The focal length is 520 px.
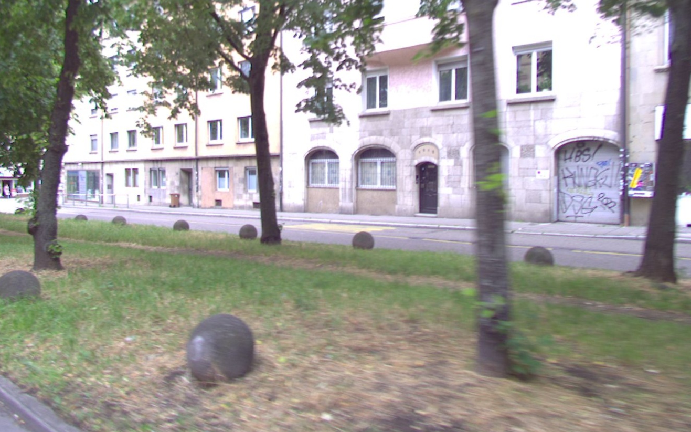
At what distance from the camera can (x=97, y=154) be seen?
139 ft

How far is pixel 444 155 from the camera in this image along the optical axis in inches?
800

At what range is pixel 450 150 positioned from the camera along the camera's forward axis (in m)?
20.1

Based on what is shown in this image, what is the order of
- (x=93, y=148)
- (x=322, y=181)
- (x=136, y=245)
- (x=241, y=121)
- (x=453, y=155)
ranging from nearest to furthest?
1. (x=136, y=245)
2. (x=453, y=155)
3. (x=322, y=181)
4. (x=241, y=121)
5. (x=93, y=148)

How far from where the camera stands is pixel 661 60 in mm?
15294

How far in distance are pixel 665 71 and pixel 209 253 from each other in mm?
13868

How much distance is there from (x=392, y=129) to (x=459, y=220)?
15.9ft

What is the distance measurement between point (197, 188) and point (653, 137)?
2475 cm

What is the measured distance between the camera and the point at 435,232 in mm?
16675

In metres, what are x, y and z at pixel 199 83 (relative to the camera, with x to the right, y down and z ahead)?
(-3.59, -3.17, 12.63)

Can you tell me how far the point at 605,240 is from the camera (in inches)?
547

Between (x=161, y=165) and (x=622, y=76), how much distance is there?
93.3 ft

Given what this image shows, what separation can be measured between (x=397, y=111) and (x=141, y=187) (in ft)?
75.4

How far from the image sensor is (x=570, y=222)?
17545mm

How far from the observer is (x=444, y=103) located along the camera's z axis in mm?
20426

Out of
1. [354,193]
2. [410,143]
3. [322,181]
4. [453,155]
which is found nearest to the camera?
[453,155]

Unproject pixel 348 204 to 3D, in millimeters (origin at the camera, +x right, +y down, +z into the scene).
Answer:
(116, -519, 23826)

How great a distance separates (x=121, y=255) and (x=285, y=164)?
16.7 m

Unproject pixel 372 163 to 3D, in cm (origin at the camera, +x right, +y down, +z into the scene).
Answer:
(119, -231, 2337)

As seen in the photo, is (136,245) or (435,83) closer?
(136,245)

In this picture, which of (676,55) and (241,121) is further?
(241,121)

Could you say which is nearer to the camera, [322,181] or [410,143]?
[410,143]

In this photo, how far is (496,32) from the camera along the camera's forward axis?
297 centimetres
